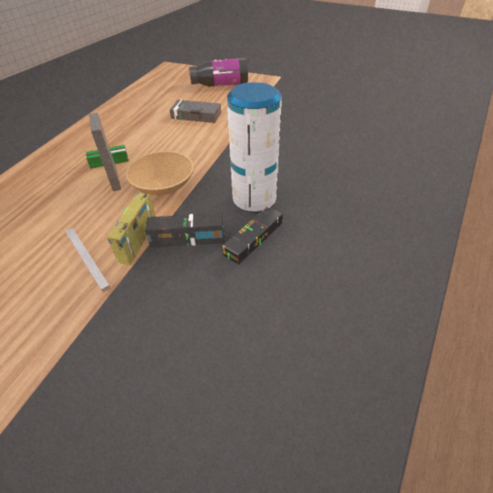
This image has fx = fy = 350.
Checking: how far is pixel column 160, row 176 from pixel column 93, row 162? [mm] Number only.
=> 99
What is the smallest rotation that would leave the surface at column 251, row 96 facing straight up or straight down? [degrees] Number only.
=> 0
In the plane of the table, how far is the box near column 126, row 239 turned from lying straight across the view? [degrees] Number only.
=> 78
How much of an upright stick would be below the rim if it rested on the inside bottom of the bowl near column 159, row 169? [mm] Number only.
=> 25
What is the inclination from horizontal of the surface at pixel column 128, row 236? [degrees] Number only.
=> 89
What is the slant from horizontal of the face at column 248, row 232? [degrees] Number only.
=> 0
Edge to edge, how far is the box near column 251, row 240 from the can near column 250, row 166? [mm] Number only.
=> 7
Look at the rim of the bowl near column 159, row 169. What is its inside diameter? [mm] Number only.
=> 79
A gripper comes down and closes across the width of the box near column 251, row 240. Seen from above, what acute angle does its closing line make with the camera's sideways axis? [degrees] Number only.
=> 40
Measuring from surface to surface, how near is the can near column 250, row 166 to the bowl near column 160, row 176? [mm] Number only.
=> 53
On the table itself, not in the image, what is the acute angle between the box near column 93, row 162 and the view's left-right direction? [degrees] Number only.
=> 19
